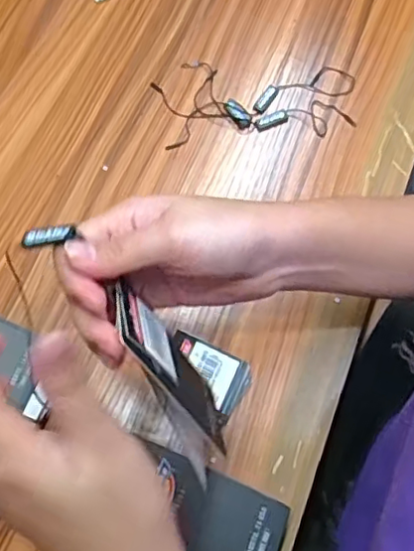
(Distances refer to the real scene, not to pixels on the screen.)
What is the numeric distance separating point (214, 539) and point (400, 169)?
0.301 m

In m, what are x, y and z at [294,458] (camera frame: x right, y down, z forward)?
(0.057, 0.117, 0.417)

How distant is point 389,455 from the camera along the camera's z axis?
0.383 m

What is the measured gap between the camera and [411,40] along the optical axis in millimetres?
517

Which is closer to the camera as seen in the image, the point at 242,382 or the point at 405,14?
the point at 242,382

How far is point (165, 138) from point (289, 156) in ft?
0.341

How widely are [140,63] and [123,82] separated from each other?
0.026 metres

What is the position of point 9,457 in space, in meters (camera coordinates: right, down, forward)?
(-0.075, 0.067, 0.237)

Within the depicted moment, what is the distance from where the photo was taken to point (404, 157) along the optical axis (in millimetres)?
480

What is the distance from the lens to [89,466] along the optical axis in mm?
243

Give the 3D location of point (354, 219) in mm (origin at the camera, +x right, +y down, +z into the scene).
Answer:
(80, -31, 323)

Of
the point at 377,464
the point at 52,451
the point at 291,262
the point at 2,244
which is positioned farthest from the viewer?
the point at 2,244

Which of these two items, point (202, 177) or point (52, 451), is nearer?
point (52, 451)

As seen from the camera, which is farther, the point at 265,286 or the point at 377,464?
the point at 377,464

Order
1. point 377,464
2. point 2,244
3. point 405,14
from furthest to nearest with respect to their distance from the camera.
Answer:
point 405,14 → point 2,244 → point 377,464

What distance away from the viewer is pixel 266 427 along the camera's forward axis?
0.426m

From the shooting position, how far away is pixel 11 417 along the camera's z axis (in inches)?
9.49

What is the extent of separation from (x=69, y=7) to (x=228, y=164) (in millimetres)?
214

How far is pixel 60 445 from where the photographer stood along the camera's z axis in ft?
0.798

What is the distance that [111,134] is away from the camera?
482mm

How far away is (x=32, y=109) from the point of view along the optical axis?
48.2 centimetres

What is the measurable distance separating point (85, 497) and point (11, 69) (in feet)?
1.245

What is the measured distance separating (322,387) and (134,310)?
0.185 metres
